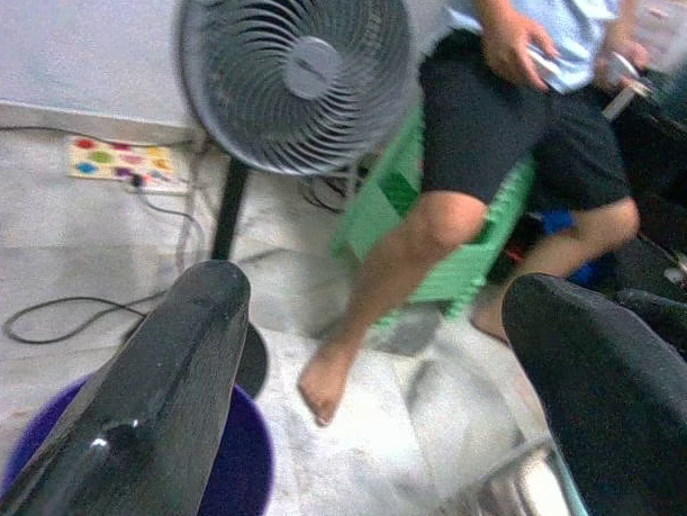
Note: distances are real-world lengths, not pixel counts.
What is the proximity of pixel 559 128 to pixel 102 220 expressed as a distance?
1.08 m

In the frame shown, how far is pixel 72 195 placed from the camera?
1163 millimetres

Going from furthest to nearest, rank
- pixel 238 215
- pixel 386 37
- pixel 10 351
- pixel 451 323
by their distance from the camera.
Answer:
pixel 451 323 > pixel 10 351 > pixel 238 215 > pixel 386 37

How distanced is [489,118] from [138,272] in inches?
32.65

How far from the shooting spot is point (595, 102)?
101.7 cm

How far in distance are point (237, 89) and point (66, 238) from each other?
0.79 metres

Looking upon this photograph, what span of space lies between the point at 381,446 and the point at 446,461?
6.20 inches

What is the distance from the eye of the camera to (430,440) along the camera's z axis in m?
1.03

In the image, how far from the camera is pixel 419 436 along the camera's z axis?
103.0 cm

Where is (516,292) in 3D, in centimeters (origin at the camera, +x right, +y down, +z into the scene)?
(3.9, 0.8, 10.3)

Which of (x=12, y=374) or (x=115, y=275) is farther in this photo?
(x=115, y=275)

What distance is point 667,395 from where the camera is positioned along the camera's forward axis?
6.0 cm

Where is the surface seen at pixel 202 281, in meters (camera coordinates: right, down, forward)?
(-0.026, 0.004, 0.086)

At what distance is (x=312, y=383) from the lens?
98.8 cm

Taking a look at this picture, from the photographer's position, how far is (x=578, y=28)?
873 millimetres

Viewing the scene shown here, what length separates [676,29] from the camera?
1345 mm

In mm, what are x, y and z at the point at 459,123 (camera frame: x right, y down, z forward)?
(209, -242, 821)

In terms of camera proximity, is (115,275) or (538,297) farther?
(115,275)

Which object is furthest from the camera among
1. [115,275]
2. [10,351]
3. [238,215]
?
[115,275]

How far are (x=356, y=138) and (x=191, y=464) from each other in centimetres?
51.3

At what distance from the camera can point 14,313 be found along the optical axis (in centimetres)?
89.6

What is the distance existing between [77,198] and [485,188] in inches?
38.92

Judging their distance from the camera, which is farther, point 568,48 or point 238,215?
point 568,48
